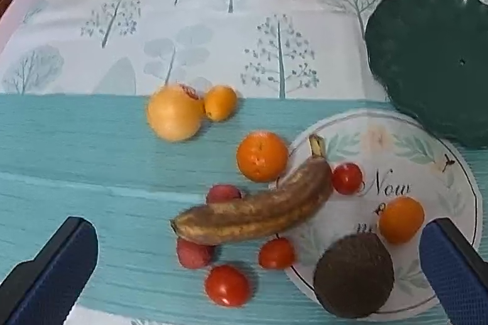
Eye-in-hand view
Is the tiny orange @ (261, 155) narrower than 0.02 m or not? no
in the picture, is the browned banana down or up relative to the tiny orange @ (261, 155)? down
